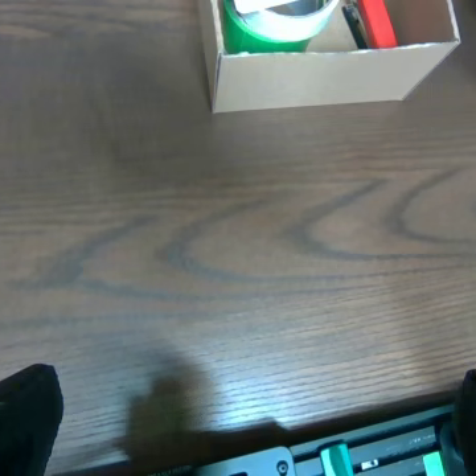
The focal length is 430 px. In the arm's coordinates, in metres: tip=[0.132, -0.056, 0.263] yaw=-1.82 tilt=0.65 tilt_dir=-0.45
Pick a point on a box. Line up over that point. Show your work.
Box: at (262, 79)
Going straight down, the gripper lands at: (204, 336)
Error right in the picture ≈ 0.037 m
Error up in the picture ≈ 0.202 m
Picture right, in the arm's axes = (cos(yaw), sin(yaw)) = (cos(-1.82), sin(-1.82)) = (-0.247, -0.969)
Picture up, in the arm's axes = (-sin(yaw), cos(yaw)) = (0.969, -0.247)
Move = error right × picture right + error up × picture up = 0.037 × (-0.247, -0.969) + 0.202 × (0.969, -0.247) = (0.187, -0.086) m
New position = tip + move = (0.132, -0.056) + (0.187, -0.086) = (0.319, -0.142) m
Distance to move = √(0.187² + (-0.086)²) = 0.206 m
Lined up before the move (within 0.02 m)? 0.206 ≥ 0.02, so no
